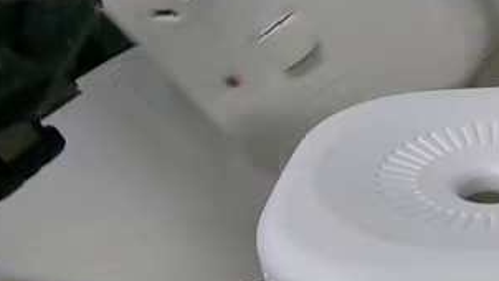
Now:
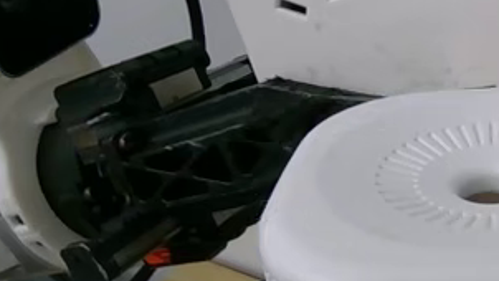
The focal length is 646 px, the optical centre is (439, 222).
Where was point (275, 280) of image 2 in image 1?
on the gripper
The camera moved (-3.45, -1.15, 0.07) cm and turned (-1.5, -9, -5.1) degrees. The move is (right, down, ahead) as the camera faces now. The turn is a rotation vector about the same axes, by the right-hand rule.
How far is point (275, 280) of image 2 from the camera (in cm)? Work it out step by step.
In image 1: it moves with the camera, so can't triangulate
Depth ~ 7.0 cm
